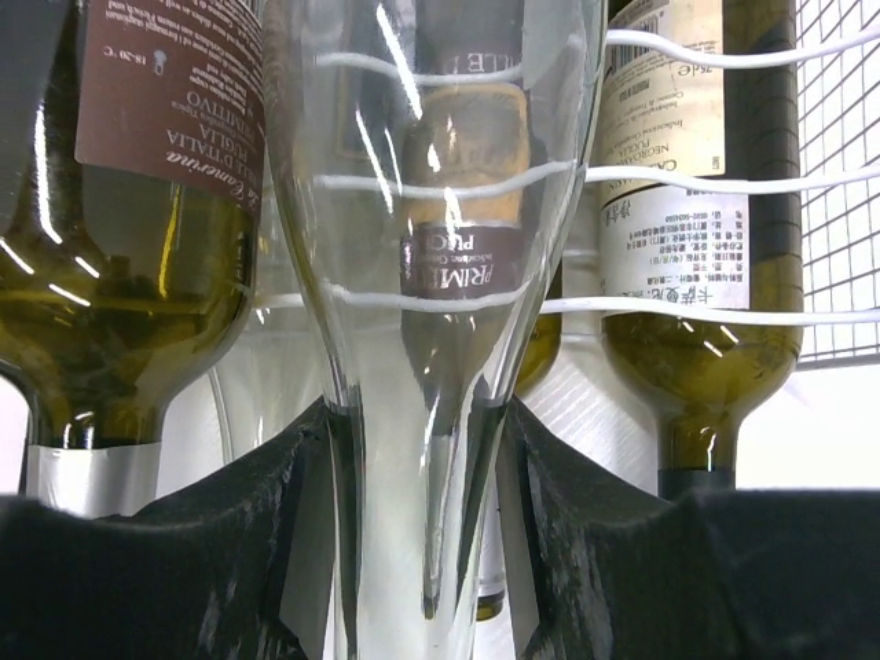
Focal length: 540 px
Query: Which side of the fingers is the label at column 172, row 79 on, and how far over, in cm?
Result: left by 5.6cm
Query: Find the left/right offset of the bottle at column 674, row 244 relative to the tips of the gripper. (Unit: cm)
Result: right by 8.8cm
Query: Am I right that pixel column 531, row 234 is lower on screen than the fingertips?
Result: no
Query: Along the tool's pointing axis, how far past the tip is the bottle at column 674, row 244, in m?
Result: 0.065m
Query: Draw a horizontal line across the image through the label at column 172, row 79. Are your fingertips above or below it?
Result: below
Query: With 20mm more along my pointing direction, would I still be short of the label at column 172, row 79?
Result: yes
